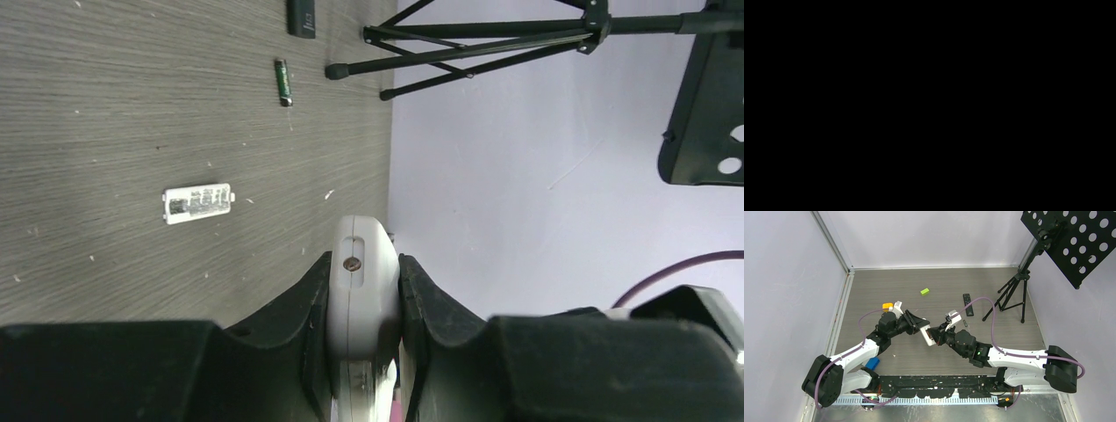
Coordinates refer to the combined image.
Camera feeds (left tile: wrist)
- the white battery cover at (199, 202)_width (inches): 1
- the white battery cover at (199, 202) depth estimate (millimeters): 276
